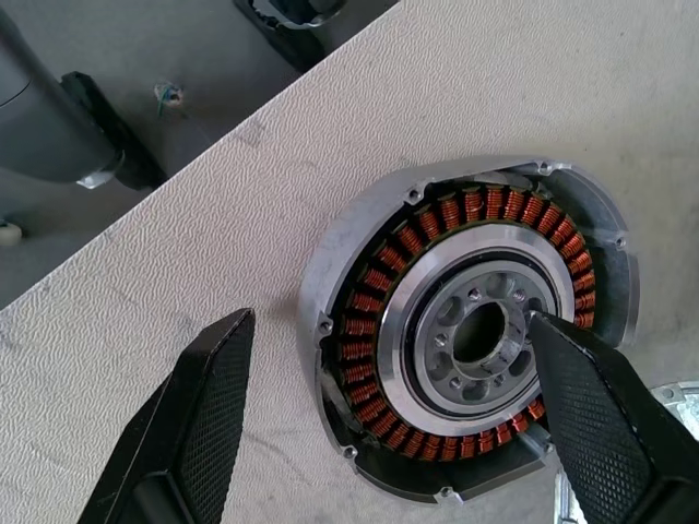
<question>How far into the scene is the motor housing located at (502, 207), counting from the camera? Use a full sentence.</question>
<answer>The scene depth at the motor housing located at (502, 207) is 10.0 cm.</answer>
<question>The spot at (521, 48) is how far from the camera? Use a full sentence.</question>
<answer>Seen from the camera, the spot at (521, 48) lies at a depth of 11.8 cm.</answer>
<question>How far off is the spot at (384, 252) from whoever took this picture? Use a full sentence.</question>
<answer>Measured from the camera, the spot at (384, 252) is 9.4 cm away.</answer>
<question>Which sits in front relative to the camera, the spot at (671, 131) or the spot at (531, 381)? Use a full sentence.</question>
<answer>When the spot at (671, 131) and the spot at (531, 381) are compared by distance to the camera, the closer is the spot at (531, 381).</answer>
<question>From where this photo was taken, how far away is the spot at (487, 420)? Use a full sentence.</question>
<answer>The spot at (487, 420) lies at roughly 11.8 cm from the camera.</answer>
